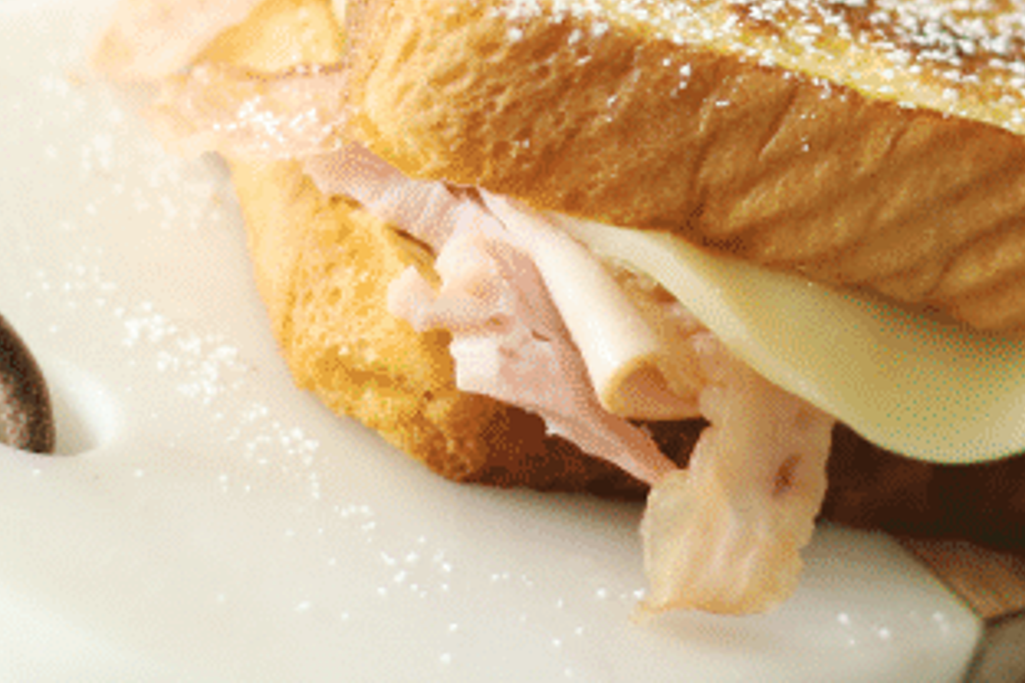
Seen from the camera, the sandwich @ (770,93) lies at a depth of 0.366 m.
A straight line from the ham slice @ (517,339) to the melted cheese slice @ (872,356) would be 0.038 m long.
